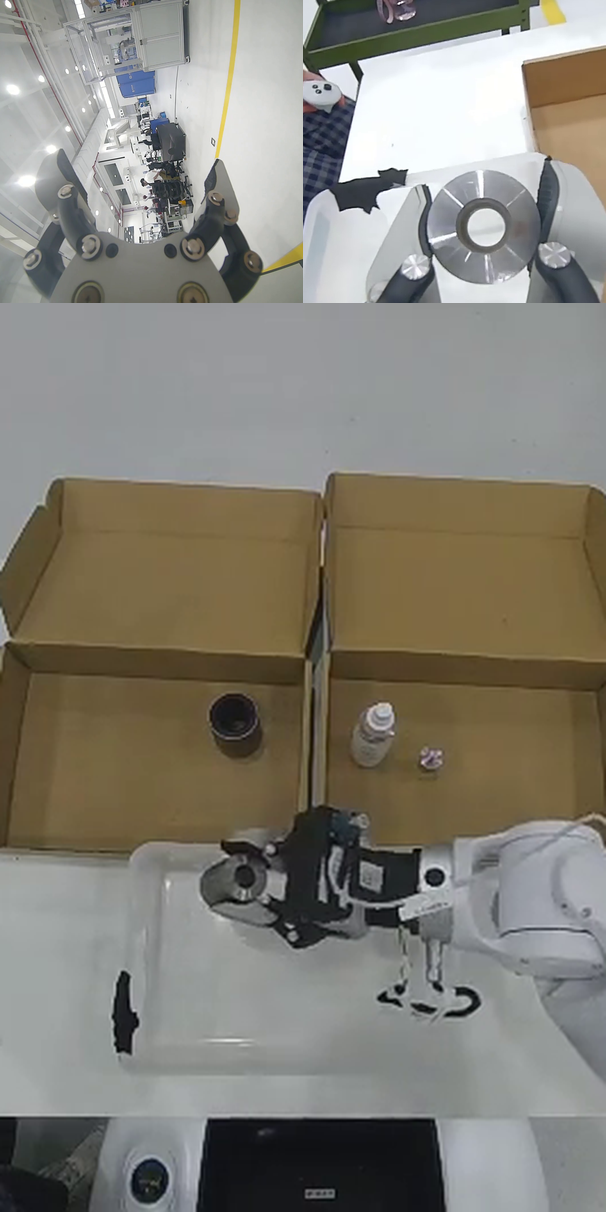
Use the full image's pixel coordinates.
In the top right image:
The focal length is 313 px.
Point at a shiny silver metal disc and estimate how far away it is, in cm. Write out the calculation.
Location: (484, 263)
Endpoints: (427, 226), (540, 226)
Span in the image = 540 - 427 = 113 px
Real span ≈ 3.7 cm
Distance from the camera = focal length × real span / span in the image = 313 × 3.7 / 113 = 10.2 cm
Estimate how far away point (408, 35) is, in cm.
86.8
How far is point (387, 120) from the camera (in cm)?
44.5
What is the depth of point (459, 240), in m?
0.10
